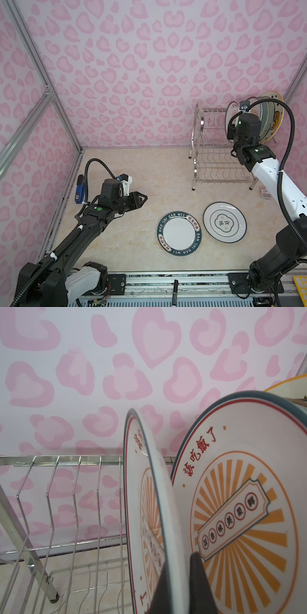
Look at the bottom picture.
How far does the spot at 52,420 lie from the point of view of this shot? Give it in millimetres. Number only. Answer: 332
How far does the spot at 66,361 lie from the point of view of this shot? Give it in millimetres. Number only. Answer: 287
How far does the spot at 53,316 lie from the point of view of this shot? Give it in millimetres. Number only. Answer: 257
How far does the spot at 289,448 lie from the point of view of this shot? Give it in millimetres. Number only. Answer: 92
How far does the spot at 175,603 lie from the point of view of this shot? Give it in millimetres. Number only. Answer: 61
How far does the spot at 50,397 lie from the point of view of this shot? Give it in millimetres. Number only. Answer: 312
